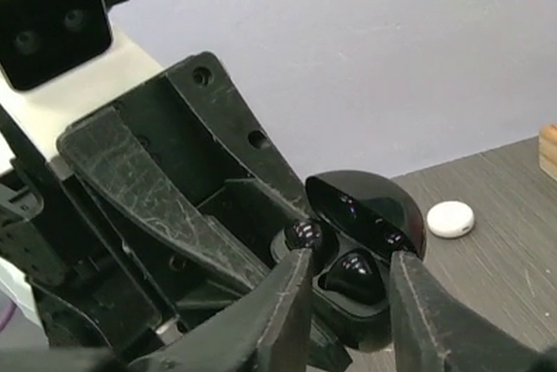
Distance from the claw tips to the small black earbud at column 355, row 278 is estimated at 5 millimeters.
